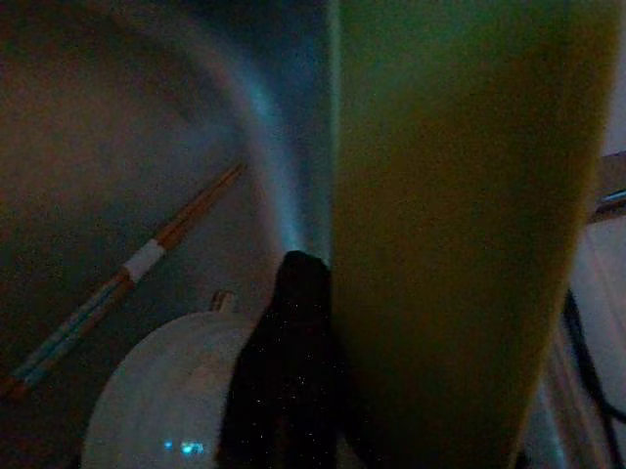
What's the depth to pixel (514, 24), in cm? 5.2 cm from the camera.
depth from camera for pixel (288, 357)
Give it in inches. Looks like 2.4 in.
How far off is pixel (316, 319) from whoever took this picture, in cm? The camera is 6.7 cm from pixel (316, 319).
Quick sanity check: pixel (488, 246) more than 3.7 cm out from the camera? Yes
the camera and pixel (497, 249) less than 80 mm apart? Yes
